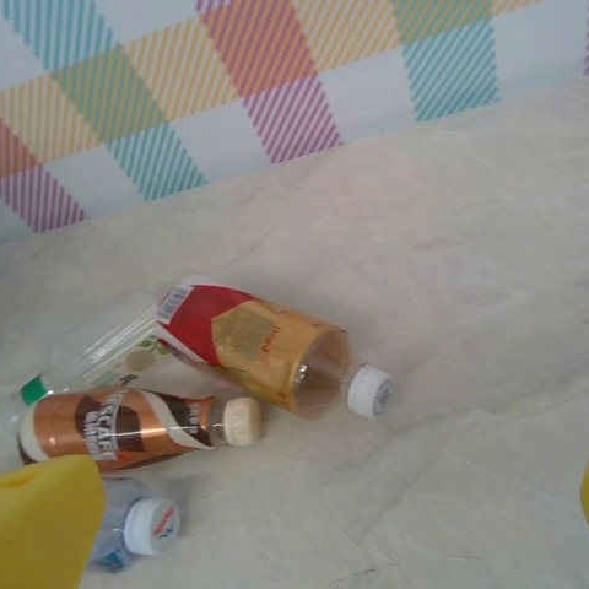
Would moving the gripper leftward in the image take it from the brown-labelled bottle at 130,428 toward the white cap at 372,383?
No.
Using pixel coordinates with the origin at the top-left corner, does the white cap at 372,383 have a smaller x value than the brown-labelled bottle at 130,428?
No.
